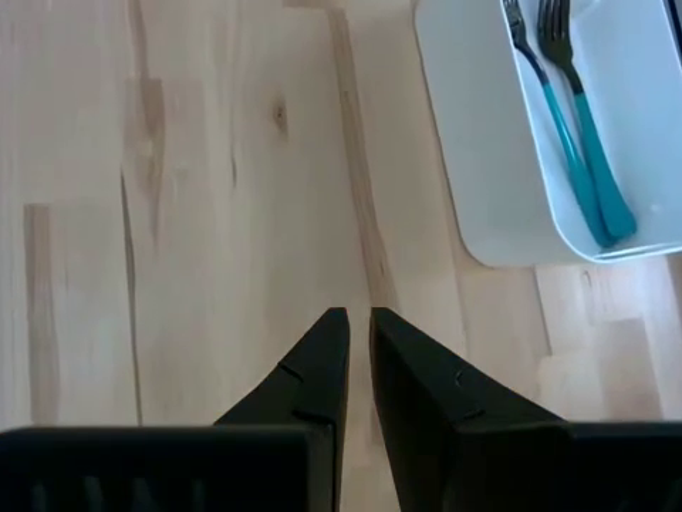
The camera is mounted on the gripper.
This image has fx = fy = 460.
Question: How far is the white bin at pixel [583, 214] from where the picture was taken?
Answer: About 0.297 m.

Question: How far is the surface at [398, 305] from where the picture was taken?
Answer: About 0.257 m.

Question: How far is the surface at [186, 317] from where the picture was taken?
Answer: About 0.223 m.

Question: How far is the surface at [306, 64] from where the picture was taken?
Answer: About 0.263 m.

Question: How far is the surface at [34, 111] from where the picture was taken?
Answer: About 0.217 m.

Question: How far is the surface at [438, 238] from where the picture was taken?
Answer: About 0.270 m.

